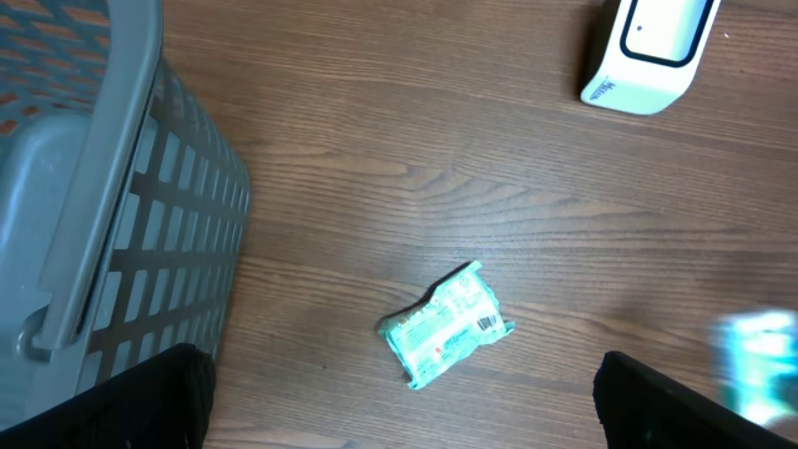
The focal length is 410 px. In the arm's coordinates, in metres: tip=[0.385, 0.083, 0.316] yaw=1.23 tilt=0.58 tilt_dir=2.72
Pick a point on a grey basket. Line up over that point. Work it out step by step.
Grey basket: pixel (126, 180)
Going straight down, the gripper lands at: (385, 296)
Error right in the picture ≈ -0.101 m
Error up in the picture ≈ 0.057 m
Picture right, in the arm's axes = (cos(yaw), sin(yaw)) = (cos(1.23), sin(1.23)) = (0.334, 0.942)
Picture up, in the arm's axes = (-sin(yaw), cos(yaw)) = (-0.942, 0.334)
Move = error right × picture right + error up × picture up = -0.101 × (0.334, 0.942) + 0.057 × (-0.942, 0.334) = (-0.087, -0.076) m
Goal = tip + move = (0.385, 0.083) + (-0.087, -0.076) = (0.298, 0.007) m
Length of the move = √((-0.087)² + (-0.076)²) = 0.116 m
Lined up before moving (within 0.02 m)? 0.116 ≥ 0.02, so no
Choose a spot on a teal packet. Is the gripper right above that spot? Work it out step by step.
Teal packet: pixel (433, 334)
Going straight down, the gripper lands at: (385, 296)
Error right in the picture ≈ 0.046 m
Error up in the picture ≈ -0.035 m
Picture right, in the arm's axes = (cos(yaw), sin(yaw)) = (cos(1.23), sin(1.23)) = (0.334, 0.942)
Picture up, in the arm's axes = (-sin(yaw), cos(yaw)) = (-0.942, 0.334)
Move = error right × picture right + error up × picture up = 0.046 × (0.334, 0.942) + (-0.035) × (-0.942, 0.334) = (0.048, 0.032) m
Goal = tip + move = (0.385, 0.083) + (0.048, 0.032) = (0.433, 0.115) m
Length of the move = √(0.048² + 0.032²) = 0.058 m
Lined up (within 0.02 m)? 0.058 ≥ 0.02, so no
